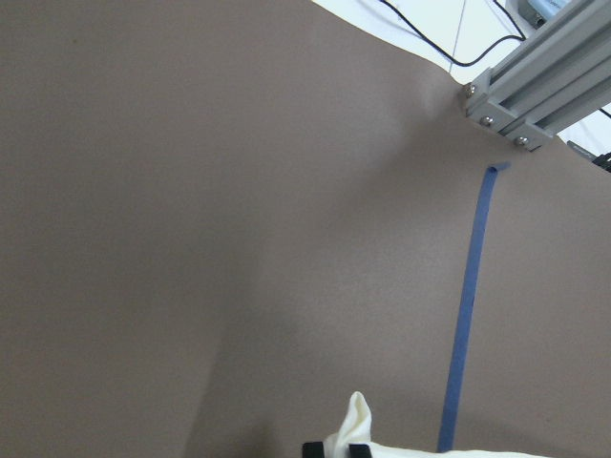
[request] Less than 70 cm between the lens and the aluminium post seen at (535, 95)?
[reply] yes
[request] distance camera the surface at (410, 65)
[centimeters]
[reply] 33 cm
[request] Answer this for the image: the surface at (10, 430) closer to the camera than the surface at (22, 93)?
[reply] yes
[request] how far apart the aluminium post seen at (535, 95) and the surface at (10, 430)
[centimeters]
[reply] 35 cm
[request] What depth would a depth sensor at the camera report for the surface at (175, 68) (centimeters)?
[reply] 26 cm
